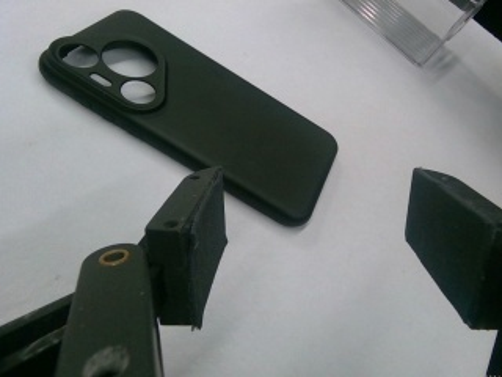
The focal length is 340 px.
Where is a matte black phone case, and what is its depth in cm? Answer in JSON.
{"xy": [214, 121], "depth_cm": 19.4}
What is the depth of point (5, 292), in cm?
12.6
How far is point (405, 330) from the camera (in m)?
0.185
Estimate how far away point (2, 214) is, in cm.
13.9
